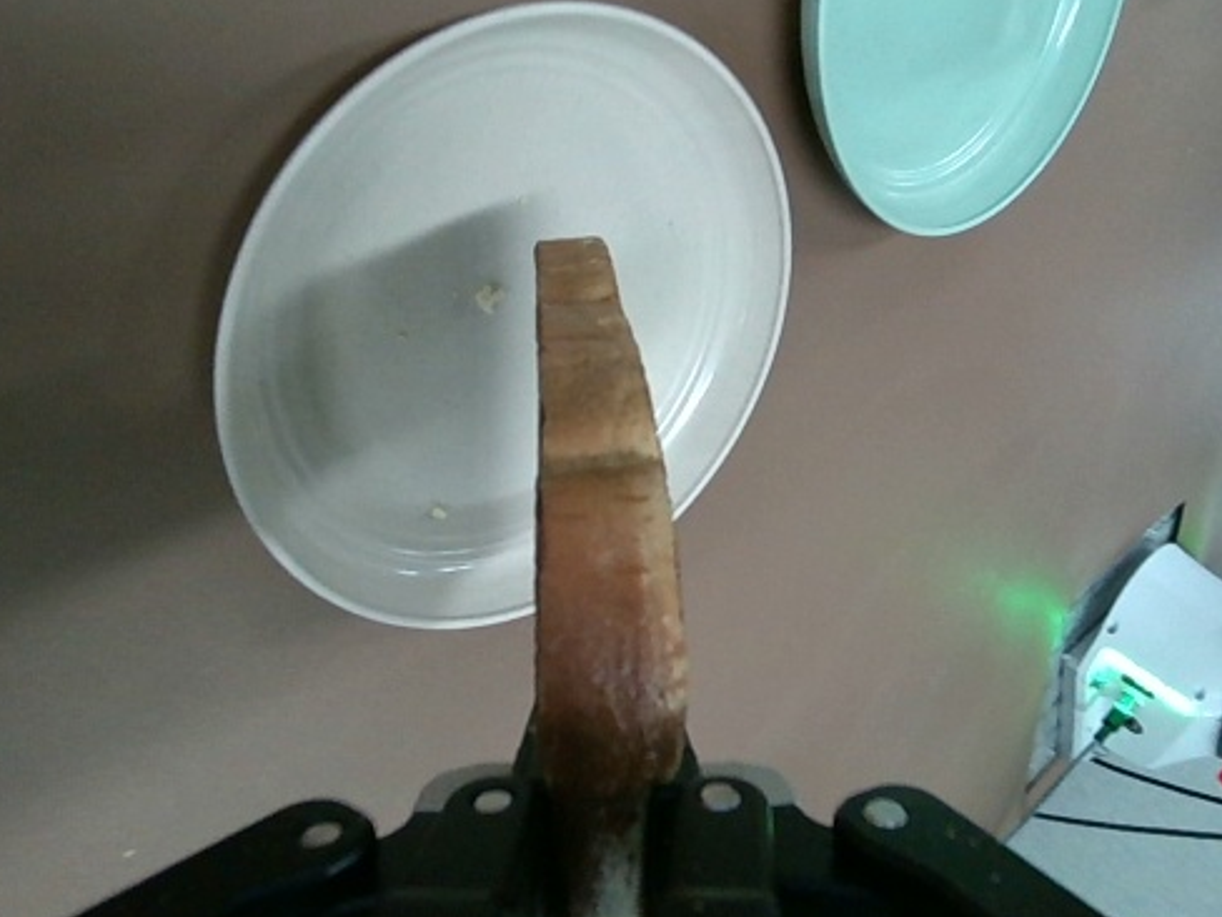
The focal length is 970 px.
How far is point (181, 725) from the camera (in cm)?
29.5
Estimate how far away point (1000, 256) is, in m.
0.51
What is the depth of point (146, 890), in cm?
9.9
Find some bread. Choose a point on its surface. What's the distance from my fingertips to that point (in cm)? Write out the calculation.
Where the fingertips would meet: pixel (610, 723), depth ≈ 16.4 cm
Bread: pixel (609, 635), depth ≈ 11.4 cm
Forward = object depth - fingertip depth = 11.4 - 16.4 = -5.0 cm
Right of the fingertips ≈ 0.3 cm
Down from the fingertips ≈ -3.0 cm
Total distance = √(forward² + right² + down²) = √((-5.0)² + 0.3² + (-3.0)²) = 5.8 cm
